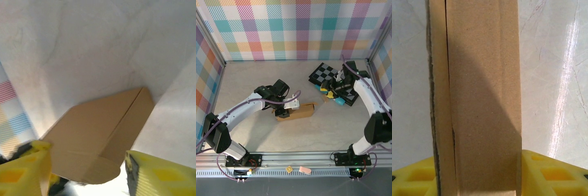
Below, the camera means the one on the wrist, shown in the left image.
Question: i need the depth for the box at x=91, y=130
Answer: It's about 24.3 centimeters away.

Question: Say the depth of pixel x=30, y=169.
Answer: Close to 6.6 centimeters.

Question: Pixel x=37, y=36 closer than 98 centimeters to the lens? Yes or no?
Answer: Yes

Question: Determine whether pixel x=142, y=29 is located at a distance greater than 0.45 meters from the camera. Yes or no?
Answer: No

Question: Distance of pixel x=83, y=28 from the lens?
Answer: It's roughly 29.8 centimeters from the lens.

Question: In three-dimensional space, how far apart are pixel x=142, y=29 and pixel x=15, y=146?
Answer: I'd say 78.3 centimeters.

